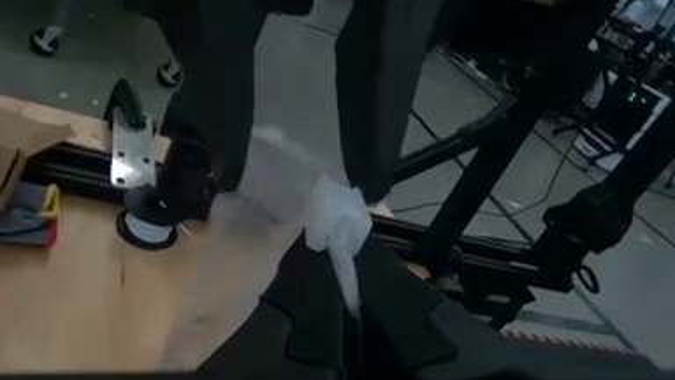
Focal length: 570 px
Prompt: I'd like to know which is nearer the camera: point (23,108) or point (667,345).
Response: Point (23,108)

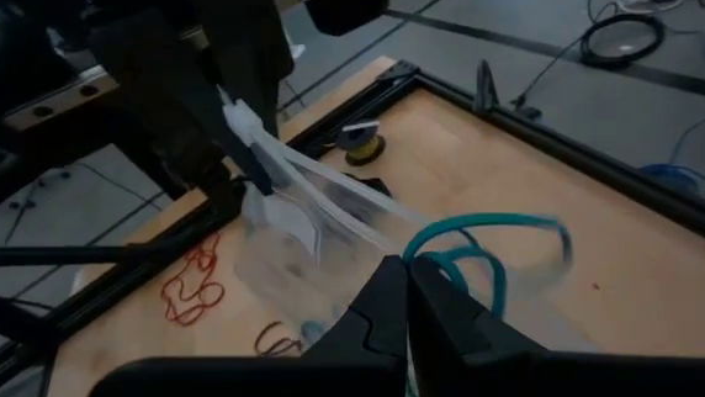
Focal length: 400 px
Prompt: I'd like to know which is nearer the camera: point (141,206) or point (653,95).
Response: Point (653,95)

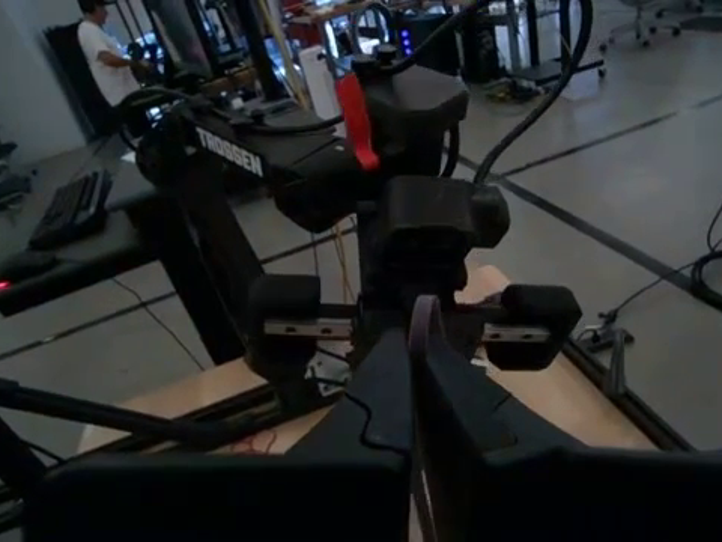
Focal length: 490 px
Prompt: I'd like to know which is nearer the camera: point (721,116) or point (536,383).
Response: Point (536,383)

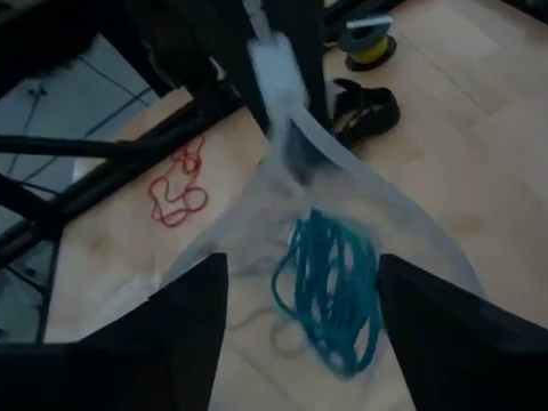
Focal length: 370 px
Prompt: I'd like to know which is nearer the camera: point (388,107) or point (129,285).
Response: Point (388,107)

